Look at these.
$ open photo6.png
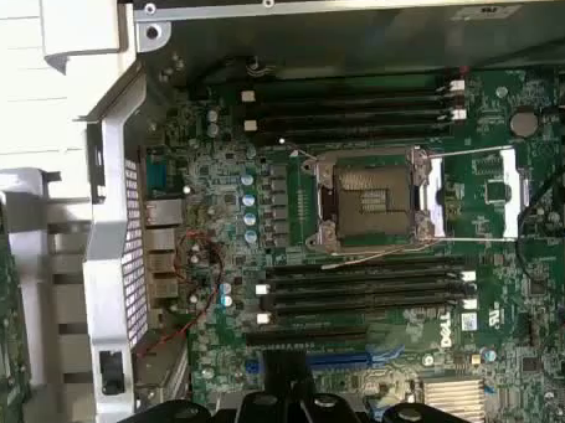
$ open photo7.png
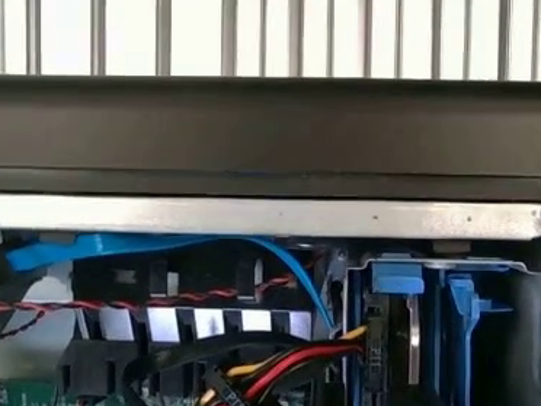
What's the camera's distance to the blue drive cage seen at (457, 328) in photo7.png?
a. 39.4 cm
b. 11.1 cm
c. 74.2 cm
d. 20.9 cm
d
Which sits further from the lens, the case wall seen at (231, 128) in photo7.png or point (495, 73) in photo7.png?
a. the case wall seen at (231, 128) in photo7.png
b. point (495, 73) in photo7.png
b
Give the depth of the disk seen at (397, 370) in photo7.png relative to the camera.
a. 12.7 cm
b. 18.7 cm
b
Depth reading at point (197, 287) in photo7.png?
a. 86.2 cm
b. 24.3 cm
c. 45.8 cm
b
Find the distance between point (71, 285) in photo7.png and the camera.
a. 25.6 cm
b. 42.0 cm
a
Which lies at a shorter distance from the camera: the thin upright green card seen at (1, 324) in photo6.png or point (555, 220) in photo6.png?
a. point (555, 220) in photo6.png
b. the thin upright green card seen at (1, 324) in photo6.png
b
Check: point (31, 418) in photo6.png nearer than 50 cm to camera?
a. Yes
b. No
a
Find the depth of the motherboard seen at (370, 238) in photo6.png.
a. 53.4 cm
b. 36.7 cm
b
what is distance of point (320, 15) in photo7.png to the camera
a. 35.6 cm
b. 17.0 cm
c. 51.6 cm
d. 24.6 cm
a
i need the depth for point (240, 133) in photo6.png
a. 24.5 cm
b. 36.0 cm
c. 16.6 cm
b
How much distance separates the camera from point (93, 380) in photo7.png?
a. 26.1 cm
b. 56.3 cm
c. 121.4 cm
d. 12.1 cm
a
